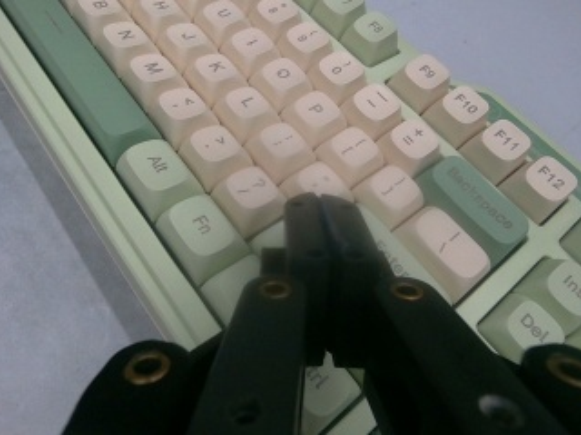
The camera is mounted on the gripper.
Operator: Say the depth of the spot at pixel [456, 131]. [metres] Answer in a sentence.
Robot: Seen from the camera, the spot at pixel [456, 131] lies at a depth of 0.140 metres.
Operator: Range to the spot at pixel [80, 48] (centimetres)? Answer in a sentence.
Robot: Relative to the camera, the spot at pixel [80, 48] sits at a depth of 13.1 centimetres.
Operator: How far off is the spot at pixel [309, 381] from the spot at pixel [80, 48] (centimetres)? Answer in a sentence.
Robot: The estimated distance from the spot at pixel [309, 381] to the spot at pixel [80, 48] is 12.8 centimetres.
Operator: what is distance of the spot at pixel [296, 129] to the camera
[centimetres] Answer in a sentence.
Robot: The spot at pixel [296, 129] appears at a camera distance of 13.4 centimetres.
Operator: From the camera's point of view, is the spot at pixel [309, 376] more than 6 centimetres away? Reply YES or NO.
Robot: YES
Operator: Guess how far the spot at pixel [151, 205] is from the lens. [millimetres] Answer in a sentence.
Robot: Looking through the camera, the spot at pixel [151, 205] is about 111 millimetres away.
